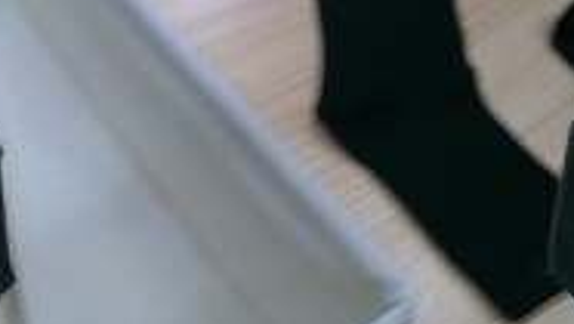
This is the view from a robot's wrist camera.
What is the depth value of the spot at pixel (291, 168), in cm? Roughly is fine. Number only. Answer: 18
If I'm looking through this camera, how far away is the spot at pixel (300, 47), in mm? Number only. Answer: 370
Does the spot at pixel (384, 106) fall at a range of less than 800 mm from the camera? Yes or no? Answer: yes
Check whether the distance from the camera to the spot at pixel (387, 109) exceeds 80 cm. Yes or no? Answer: no
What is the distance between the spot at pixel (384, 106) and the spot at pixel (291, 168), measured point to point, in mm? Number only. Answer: 171
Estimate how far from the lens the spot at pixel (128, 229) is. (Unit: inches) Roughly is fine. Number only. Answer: 10
